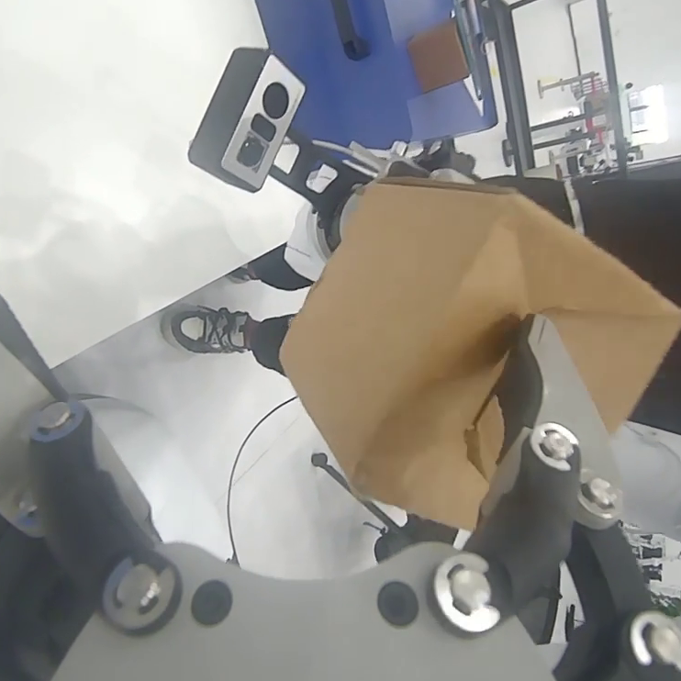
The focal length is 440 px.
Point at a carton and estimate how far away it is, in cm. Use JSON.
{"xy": [437, 330], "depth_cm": 10.4}
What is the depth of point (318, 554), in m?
1.694
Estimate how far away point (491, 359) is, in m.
0.113
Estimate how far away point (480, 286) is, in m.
0.104
